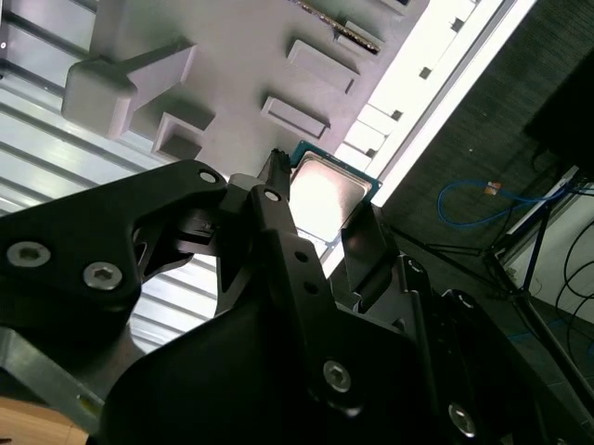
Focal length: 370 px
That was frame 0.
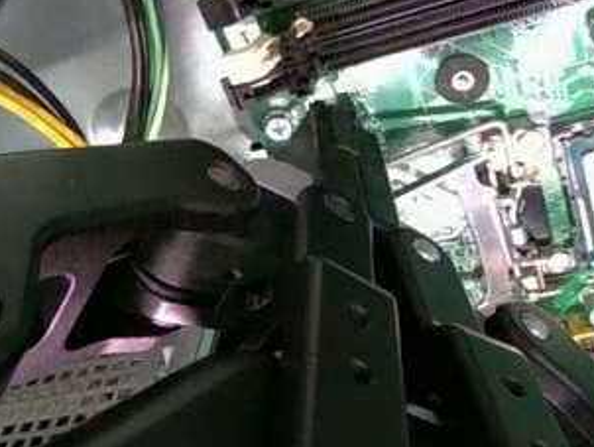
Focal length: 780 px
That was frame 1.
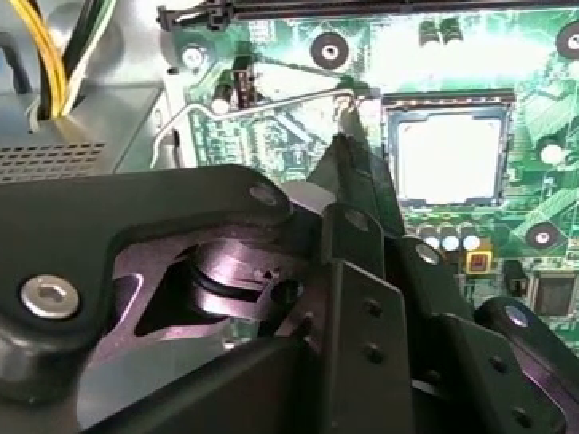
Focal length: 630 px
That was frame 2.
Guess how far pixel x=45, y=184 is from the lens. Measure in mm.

About 90 mm.

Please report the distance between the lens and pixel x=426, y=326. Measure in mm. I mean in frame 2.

About 107 mm.

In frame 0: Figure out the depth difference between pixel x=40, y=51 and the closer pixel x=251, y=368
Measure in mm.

About 234 mm.

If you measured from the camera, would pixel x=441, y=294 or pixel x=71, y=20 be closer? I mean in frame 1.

Pixel x=441, y=294.

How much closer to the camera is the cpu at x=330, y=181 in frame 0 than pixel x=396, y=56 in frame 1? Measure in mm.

24 mm.

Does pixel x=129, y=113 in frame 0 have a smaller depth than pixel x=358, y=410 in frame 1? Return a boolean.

False

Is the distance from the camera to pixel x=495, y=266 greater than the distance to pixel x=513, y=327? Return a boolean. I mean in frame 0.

False

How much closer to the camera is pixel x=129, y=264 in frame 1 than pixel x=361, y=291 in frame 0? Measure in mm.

22 mm.

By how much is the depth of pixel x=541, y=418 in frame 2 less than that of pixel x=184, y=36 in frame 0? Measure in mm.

197 mm.

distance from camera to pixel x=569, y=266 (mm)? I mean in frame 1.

About 199 mm.

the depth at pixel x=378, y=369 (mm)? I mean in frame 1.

About 88 mm.

